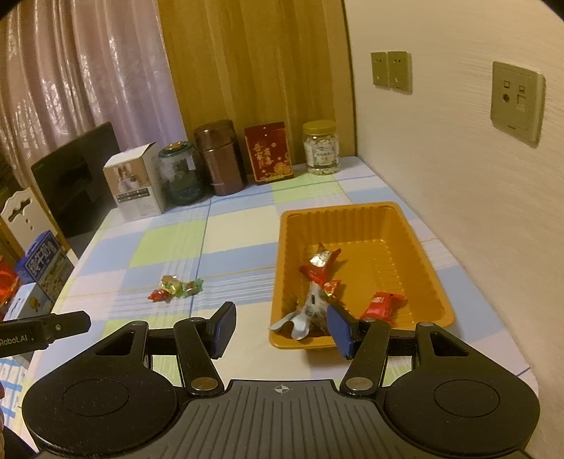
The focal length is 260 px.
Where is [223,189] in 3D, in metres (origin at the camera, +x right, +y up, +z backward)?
(-0.153, 0.151, -0.695)

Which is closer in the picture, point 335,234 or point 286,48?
point 335,234

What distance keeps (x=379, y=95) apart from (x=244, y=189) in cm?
43.6

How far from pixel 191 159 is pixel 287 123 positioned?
0.948 ft

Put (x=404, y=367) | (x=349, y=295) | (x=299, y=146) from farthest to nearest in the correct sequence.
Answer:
(x=299, y=146) → (x=349, y=295) → (x=404, y=367)

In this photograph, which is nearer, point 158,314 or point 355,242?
point 158,314

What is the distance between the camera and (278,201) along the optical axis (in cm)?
63.1

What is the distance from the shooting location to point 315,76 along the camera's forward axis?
62.6 centimetres

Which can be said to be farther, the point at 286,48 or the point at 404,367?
the point at 286,48

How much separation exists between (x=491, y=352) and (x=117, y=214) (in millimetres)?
988

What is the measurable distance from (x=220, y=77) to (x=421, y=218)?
2.013 ft

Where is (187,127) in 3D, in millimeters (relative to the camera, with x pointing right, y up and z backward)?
(-264, 335, -669)

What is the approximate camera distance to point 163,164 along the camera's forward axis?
2.041ft

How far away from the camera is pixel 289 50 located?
57.3cm

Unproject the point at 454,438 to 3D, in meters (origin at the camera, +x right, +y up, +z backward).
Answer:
(0.035, -0.039, -0.034)

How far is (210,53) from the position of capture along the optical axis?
55.3 cm

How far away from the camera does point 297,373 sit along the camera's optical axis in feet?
0.98

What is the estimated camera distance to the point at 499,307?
0.28 meters

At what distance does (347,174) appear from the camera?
27.17 inches

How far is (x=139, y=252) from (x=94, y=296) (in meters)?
0.15

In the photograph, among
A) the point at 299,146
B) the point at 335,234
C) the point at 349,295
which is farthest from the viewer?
the point at 299,146

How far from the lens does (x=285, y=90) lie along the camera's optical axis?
645 mm

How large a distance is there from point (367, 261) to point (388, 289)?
68 millimetres
